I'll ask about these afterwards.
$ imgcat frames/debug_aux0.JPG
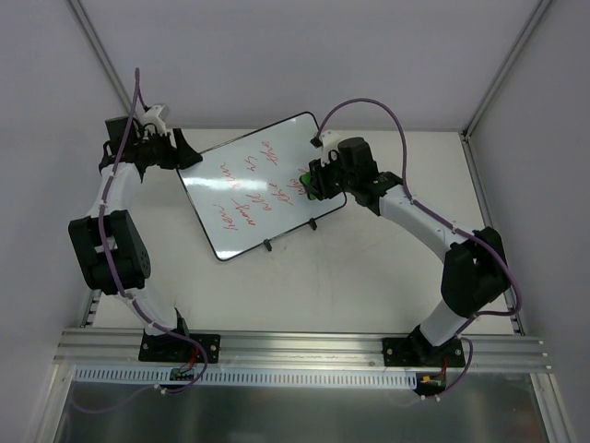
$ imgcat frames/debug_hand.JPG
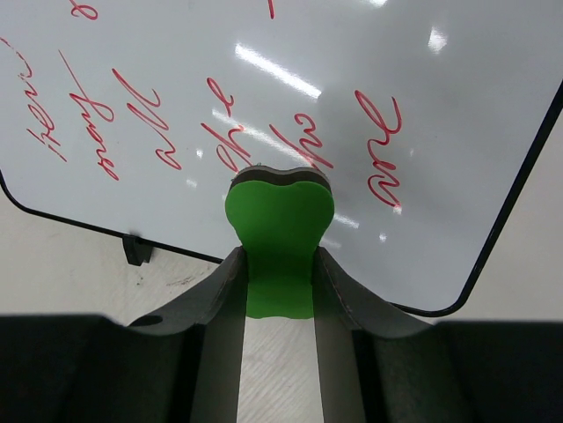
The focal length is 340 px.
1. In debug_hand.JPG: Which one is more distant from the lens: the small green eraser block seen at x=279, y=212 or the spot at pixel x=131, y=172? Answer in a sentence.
Of the small green eraser block seen at x=279, y=212 and the spot at pixel x=131, y=172, the camera is farther from the spot at pixel x=131, y=172.
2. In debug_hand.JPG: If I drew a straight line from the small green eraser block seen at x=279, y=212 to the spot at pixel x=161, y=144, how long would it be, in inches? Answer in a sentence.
The real-world distance between the small green eraser block seen at x=279, y=212 and the spot at pixel x=161, y=144 is approximately 6.3 inches.
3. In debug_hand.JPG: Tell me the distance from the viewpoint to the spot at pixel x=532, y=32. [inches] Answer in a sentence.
The range from the camera to the spot at pixel x=532, y=32 is 6.7 inches.
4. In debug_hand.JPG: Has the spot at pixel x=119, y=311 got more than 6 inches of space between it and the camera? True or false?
true
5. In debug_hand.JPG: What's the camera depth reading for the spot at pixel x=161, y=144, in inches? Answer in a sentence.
The camera sees the spot at pixel x=161, y=144 at a depth of 10.1 inches.
